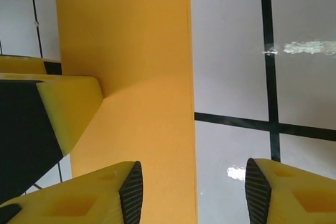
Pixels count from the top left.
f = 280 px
**What advance is still needed to bring the fingertips level with the paper @ <127, 38> in cm? Format: JSON**
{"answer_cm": 7.4}

**Lateral offset direction of the paper @ <127, 38> relative to the TCP: left or right? Format: JSON**
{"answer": "left"}

**Report the paper @ <127, 38>'s offset above or below the gripper's aim line in the gripper's frame. In cm, please. Format: JSON Use signs: + is up.**
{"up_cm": 2.0}

